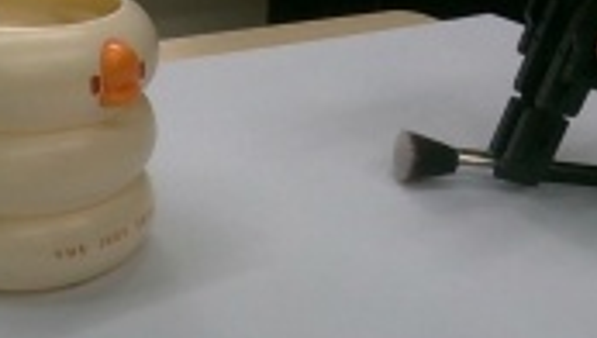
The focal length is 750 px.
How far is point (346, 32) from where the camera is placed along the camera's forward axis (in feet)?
2.35

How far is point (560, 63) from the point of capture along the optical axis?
14.42 inches

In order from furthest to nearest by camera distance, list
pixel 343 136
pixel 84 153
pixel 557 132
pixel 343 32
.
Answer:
pixel 343 32
pixel 343 136
pixel 557 132
pixel 84 153

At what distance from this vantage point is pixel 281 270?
0.31 m

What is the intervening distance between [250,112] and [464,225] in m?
0.16

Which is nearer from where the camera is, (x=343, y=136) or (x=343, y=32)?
(x=343, y=136)

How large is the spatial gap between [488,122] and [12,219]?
1.063 feet

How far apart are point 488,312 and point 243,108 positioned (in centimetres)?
22.3

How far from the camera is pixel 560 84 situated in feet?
1.21

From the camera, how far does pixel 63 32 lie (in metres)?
0.24

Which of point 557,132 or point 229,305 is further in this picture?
point 557,132

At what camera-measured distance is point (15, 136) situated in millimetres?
247

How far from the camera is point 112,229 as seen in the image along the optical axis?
280 millimetres

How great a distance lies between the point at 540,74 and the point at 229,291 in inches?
7.85

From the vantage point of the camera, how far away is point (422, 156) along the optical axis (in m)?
0.39

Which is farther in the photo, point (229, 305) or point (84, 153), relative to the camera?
point (229, 305)

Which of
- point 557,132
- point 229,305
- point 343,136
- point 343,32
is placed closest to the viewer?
point 229,305

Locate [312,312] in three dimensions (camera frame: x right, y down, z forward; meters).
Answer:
(0.005, 0.056, 0.287)

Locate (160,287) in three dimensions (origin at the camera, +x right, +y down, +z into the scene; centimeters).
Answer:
(-5.5, 4.7, 28.9)

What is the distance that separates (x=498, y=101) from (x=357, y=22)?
258 millimetres

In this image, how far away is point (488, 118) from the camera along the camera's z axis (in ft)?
1.64

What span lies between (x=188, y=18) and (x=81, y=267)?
1.71m

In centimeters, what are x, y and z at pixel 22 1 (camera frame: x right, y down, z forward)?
(-11.2, -6.7, 30.6)
